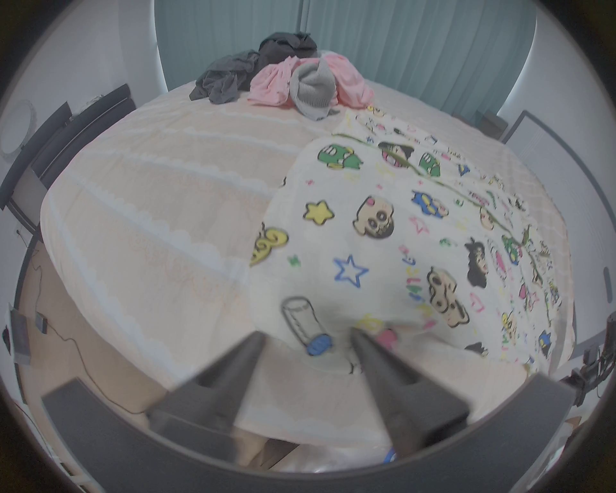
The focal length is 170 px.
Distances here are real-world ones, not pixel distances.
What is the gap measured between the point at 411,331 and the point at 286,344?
89 mm

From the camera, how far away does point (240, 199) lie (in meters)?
0.14

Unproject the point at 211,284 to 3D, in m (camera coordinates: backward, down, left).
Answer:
(-0.103, 0.026, 0.066)

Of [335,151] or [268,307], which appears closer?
[268,307]

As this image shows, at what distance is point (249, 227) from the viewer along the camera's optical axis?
0.13m

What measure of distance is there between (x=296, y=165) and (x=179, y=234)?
0.419 ft

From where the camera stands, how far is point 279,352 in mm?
91

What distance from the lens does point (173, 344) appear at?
8.3 centimetres

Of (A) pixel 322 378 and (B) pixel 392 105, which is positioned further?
(B) pixel 392 105

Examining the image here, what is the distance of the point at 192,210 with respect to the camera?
0.419 ft

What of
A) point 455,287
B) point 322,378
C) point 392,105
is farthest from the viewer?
point 392,105

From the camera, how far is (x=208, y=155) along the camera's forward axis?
0.17 meters

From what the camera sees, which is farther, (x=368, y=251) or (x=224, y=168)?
(x=224, y=168)

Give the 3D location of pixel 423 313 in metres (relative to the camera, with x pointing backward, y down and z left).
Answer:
(-0.104, 0.050, -0.087)

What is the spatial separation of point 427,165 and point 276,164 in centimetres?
21.8

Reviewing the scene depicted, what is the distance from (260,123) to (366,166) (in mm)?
177

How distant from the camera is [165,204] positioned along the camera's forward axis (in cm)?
12.7

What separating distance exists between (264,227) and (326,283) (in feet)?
0.20

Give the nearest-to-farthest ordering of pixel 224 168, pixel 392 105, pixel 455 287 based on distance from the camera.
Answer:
pixel 455 287 → pixel 224 168 → pixel 392 105

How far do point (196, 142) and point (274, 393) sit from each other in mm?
286

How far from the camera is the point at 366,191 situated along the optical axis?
0.15 metres

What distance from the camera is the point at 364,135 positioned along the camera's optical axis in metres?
0.20

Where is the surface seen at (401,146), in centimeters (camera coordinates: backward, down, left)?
(-19.1, -14.0, -13.1)
